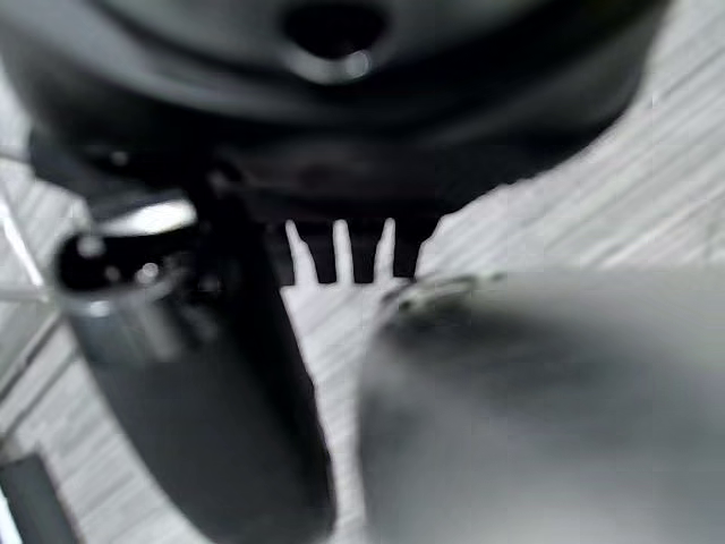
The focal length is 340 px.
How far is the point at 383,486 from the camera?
77 millimetres

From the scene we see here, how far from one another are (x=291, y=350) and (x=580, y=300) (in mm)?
75

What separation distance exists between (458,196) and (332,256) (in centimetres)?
7.4

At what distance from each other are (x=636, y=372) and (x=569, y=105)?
50 millimetres

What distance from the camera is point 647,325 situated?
0.243ft

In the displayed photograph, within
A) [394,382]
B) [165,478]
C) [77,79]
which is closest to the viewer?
[77,79]

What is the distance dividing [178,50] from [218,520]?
8.2 centimetres

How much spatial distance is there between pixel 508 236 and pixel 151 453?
591mm

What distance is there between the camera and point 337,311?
0.731m

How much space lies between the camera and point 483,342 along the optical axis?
0.286 ft

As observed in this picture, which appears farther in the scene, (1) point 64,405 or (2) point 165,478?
(1) point 64,405

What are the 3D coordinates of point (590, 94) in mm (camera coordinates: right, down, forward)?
(33, -27, 49)

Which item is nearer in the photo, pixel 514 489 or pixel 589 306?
pixel 514 489

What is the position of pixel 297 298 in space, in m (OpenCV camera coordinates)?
(-0.145, 0.034, 0.775)

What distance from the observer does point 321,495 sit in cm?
7.8

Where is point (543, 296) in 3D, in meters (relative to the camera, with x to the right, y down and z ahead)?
(0.052, 0.004, 0.098)

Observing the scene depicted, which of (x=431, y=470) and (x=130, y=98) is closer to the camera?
(x=130, y=98)

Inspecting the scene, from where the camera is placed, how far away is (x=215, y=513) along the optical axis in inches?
2.73

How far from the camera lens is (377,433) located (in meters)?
0.084

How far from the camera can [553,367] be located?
0.072m

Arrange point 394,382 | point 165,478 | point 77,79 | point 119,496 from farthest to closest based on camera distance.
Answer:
point 119,496, point 394,382, point 165,478, point 77,79

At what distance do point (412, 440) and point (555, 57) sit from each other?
0.072 m

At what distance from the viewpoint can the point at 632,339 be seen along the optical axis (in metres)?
0.072
